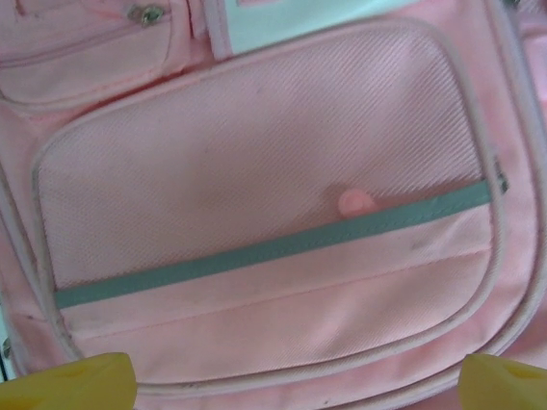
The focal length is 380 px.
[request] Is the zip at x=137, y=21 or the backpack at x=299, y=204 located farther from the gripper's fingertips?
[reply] the zip
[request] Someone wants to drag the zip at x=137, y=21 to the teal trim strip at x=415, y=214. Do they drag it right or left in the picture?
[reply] right
